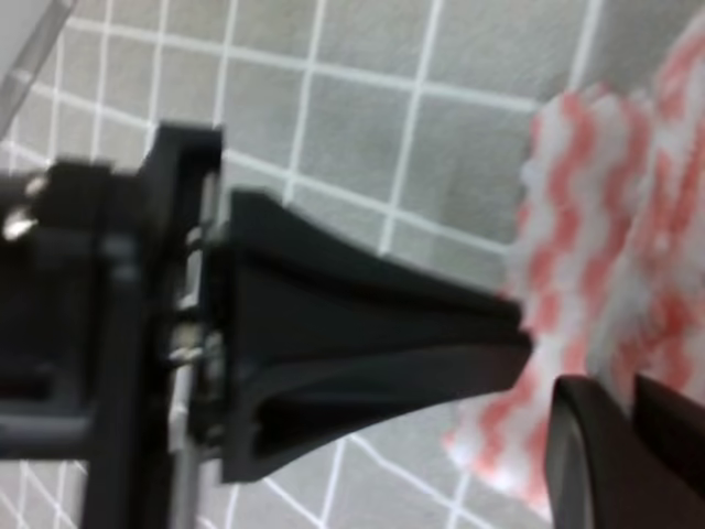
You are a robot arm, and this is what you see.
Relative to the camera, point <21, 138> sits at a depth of 37.9 centimeters.
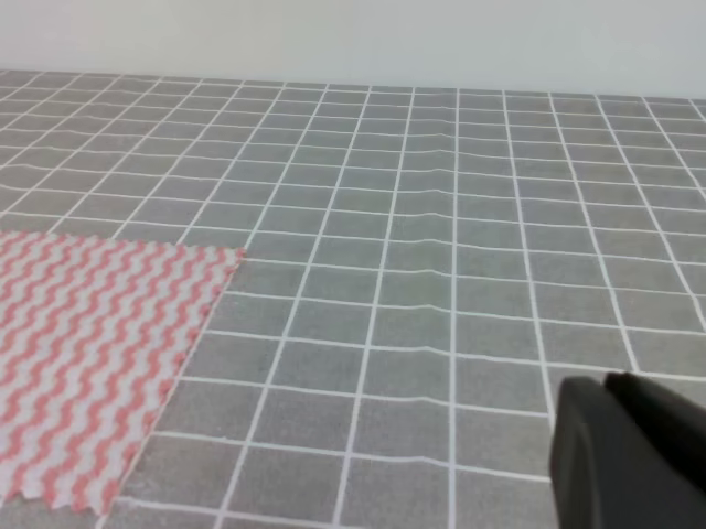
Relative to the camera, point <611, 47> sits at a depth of 63.7 centimeters.
